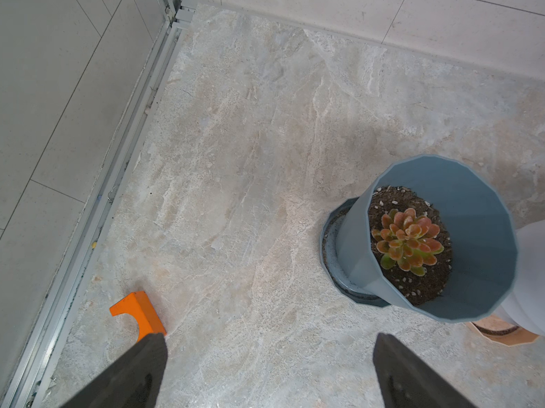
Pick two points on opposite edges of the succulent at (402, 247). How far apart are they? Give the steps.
Physical size ≈ 6.0 cm
Edge pixels: (390, 268), (422, 215)
Size in the image = √((422 − 390)² + (268 − 215)²) = 62 px
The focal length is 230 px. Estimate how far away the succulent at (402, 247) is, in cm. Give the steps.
Depth = focal length × physical size ÷ size in the image = 230 × 6.0 ÷ 62 = 22.3 cm
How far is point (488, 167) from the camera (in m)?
0.368
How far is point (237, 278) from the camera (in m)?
0.304
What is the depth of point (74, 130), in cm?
31.7
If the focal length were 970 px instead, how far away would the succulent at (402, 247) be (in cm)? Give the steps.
Depth = focal length × physical size ÷ size in the image = 970 × 6.0 ÷ 62 = 93.9 cm
